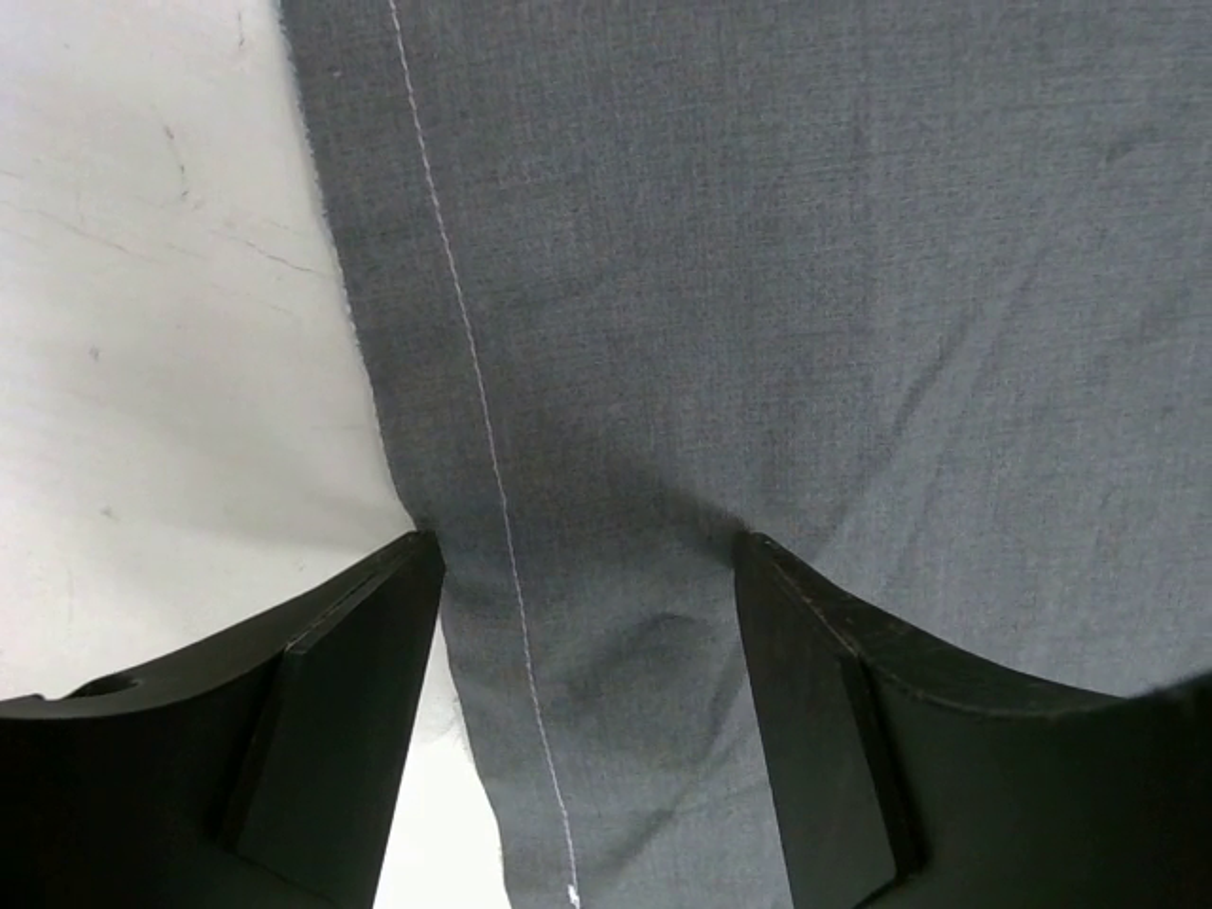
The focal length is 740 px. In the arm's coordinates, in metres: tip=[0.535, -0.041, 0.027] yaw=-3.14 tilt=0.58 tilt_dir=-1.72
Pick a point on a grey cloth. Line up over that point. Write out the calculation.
Grey cloth: pixel (843, 279)
Where the gripper would land: (582, 546)
Gap right in the image: about 0.048 m
Gap up in the image: about 0.052 m
Image right, in the arm's axes = (cos(yaw), sin(yaw)) = (cos(-3.14), sin(-3.14)) = (-1.000, -0.002)
Image up, in the arm's axes = (-sin(yaw), cos(yaw)) = (0.002, -1.000)
Move = gap right * image right + gap up * image up = 0.048 * (-1.000, -0.002) + 0.052 * (0.002, -1.000) = (-0.048, -0.052) m
Target = tip + move = (0.535, -0.041) + (-0.048, -0.052) = (0.487, -0.093) m
Length of the move = sqrt((-0.048)^2 + (-0.052)^2) = 0.071 m
Lined up before moving (within 0.02 m)? 0.071 >= 0.02, so no
